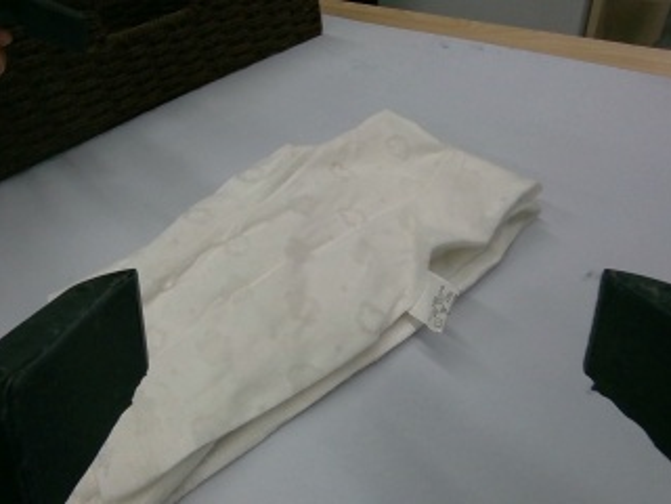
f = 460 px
Q1. What's the depth of the point at (177, 431) in this frame?
A1. Approximately 0.169 metres

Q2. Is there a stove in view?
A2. Nope

Q3. Where in the image can you see the small tag?
A3. (437, 307)

Q4. From the camera, how far is the point at (665, 257)?
A4. Approximately 0.217 metres

